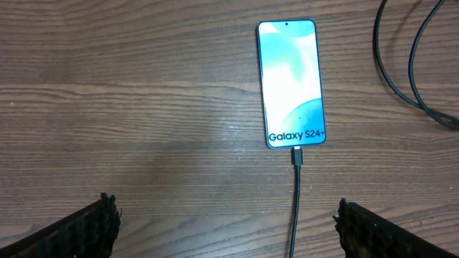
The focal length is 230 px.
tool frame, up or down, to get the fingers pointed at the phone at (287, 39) up
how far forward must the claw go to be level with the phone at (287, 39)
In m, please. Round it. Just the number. 0.24
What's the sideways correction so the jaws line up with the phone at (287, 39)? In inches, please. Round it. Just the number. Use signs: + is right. +3
